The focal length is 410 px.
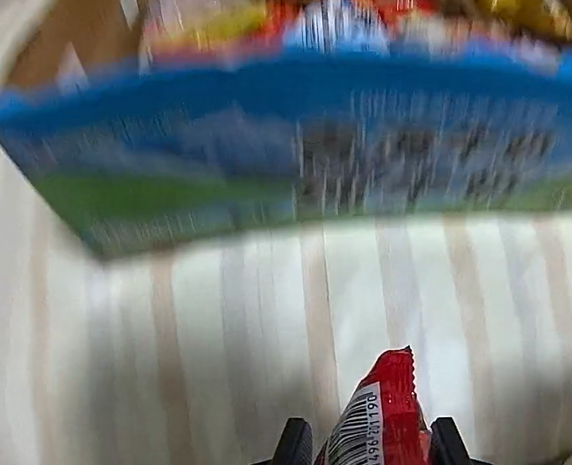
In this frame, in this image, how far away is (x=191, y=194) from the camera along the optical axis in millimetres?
158

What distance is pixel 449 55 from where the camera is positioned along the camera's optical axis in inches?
3.86

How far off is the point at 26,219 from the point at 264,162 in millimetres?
178

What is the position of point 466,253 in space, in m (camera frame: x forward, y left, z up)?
(0.198, -0.093, -0.009)

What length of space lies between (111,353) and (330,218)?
0.427 feet

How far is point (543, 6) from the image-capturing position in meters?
0.212

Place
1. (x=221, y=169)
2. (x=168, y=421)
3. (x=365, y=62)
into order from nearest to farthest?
(x=365, y=62) → (x=221, y=169) → (x=168, y=421)

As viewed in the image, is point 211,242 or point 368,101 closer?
point 368,101

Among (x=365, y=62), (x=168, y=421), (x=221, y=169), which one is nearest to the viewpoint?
(x=365, y=62)

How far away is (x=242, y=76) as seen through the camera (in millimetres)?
104

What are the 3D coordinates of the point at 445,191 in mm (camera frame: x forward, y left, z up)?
(173, -70, 20)

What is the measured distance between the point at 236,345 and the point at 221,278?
0.033m

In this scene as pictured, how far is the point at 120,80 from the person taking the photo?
0.097 meters

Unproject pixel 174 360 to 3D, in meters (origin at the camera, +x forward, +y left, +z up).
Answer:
(0.187, 0.056, -0.059)

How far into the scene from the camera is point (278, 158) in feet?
0.465

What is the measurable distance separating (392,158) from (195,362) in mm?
128

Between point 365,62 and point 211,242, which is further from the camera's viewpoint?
point 211,242

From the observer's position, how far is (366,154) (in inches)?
5.61

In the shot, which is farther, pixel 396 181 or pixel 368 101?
pixel 396 181

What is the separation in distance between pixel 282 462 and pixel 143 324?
0.132 m

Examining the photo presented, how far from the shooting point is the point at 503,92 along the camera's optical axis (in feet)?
0.358

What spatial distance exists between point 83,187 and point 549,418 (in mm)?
243

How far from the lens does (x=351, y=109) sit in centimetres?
11.9
